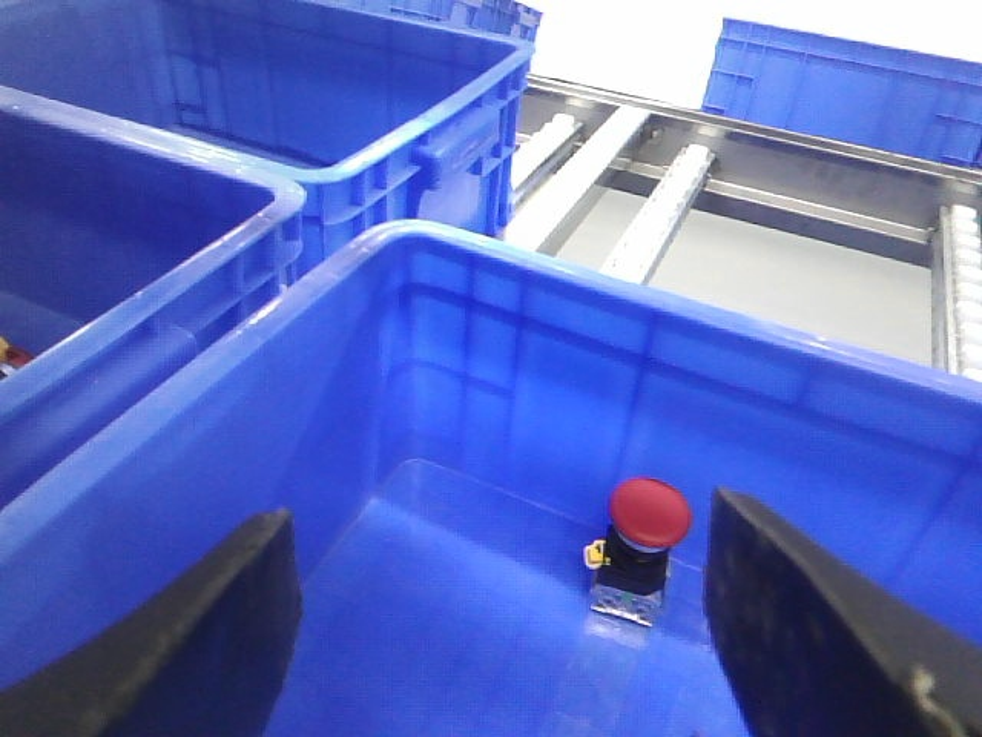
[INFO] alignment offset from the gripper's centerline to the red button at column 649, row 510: 7.2 centimeters to the right; 11.8 centimeters down
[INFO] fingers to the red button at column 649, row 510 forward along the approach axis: 19.8 centimeters
